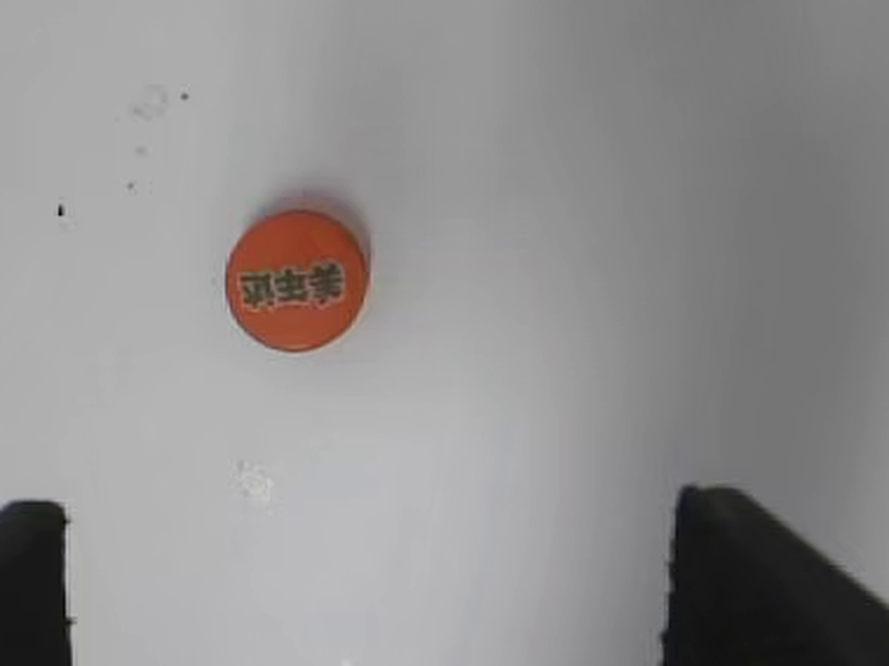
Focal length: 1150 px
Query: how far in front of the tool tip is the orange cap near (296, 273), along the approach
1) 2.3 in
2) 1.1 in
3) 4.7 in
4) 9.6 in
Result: 3
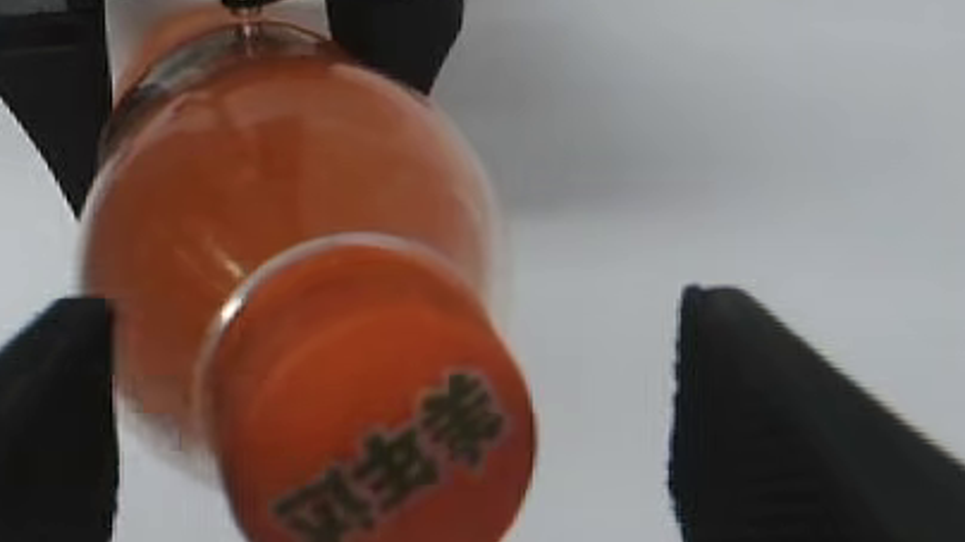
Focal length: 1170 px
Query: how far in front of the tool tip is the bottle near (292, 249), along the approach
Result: 0.3 in
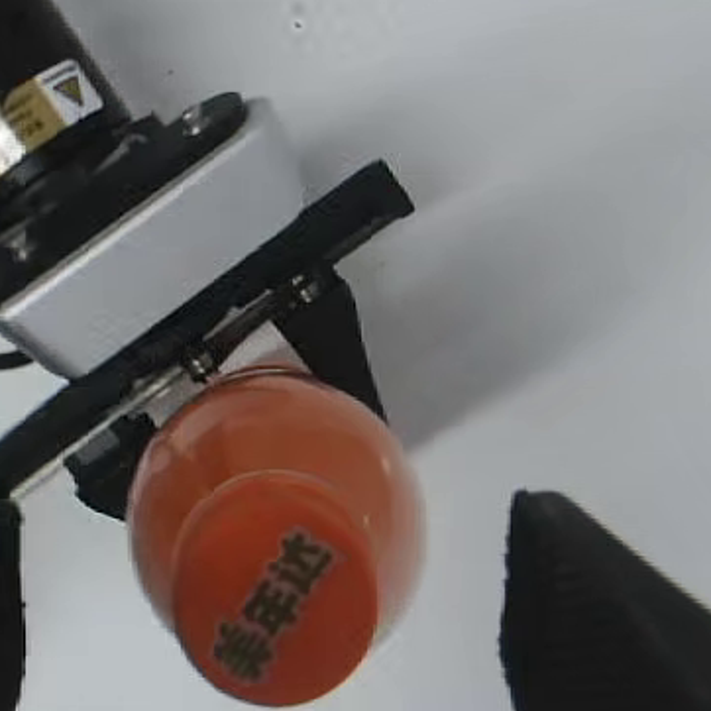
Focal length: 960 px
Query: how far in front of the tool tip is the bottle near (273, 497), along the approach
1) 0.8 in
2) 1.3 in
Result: 1
